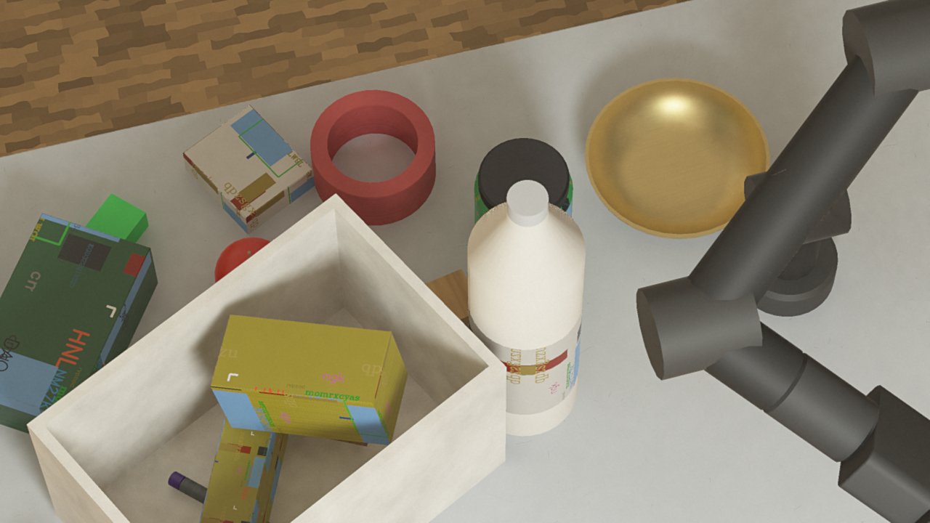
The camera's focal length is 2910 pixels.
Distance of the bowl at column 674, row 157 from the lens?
Approx. 2.47 meters

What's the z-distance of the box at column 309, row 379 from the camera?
Approx. 2.19 meters

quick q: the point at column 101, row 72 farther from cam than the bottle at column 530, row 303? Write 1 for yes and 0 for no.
1

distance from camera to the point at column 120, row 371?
Approx. 2.20 meters

